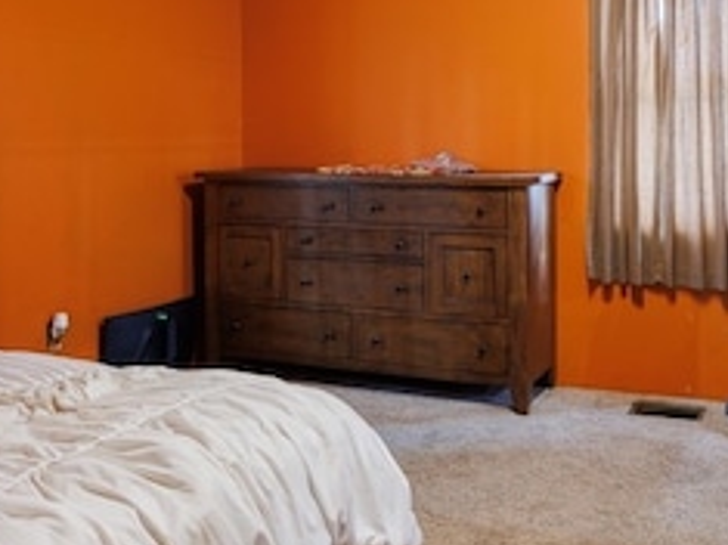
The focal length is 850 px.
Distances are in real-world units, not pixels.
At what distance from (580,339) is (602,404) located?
362 millimetres

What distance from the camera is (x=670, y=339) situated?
394 centimetres

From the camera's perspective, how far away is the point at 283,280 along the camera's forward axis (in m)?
4.23

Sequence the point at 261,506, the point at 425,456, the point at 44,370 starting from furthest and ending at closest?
the point at 425,456, the point at 44,370, the point at 261,506

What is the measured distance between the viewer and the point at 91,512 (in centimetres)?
165

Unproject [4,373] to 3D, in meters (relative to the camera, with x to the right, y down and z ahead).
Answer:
(-0.95, 0.25, 2.49)

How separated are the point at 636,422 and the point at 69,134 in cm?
277

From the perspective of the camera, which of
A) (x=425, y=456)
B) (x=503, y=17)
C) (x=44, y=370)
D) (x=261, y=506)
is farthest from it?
(x=503, y=17)

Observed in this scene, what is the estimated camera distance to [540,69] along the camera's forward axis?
405 cm

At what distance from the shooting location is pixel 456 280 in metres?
3.85

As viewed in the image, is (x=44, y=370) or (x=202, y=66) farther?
(x=202, y=66)

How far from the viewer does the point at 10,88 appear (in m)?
3.60

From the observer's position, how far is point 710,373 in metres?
3.88

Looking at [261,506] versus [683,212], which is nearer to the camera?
[261,506]

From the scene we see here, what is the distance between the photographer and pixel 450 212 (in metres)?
3.81

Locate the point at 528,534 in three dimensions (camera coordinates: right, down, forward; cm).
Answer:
(51, 77, 269)

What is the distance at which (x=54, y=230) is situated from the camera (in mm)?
3889

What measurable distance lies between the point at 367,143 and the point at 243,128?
795 mm

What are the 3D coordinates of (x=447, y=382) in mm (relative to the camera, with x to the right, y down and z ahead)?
(418, 494, 4159)

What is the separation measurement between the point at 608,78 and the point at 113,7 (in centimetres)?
236

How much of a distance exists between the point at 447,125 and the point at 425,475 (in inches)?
74.2

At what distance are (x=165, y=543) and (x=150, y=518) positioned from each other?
0.17ft

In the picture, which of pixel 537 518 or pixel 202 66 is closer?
pixel 537 518
